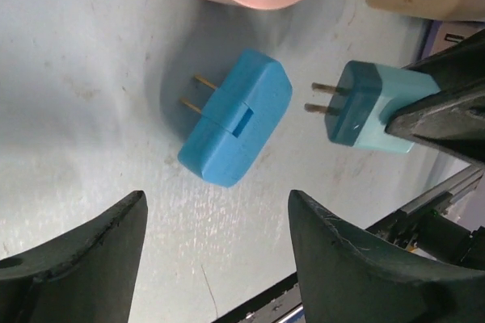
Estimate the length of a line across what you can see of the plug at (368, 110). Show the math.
Actual size ≈ 4.2 cm
Edges: (362, 147), (378, 64)
Apparent size = √((378 - 362)² + (147 - 64)²) = 85 px
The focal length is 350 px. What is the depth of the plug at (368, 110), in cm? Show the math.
Depth = focal length · actual size / apparent size = 350 · 4.2 / 85 = 17.3 cm
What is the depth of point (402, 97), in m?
0.16
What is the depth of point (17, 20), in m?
0.11
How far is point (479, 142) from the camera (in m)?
0.17
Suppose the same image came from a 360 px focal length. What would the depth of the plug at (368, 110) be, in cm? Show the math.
Depth = focal length · actual size / apparent size = 360 · 4.2 / 85 = 17.8 cm
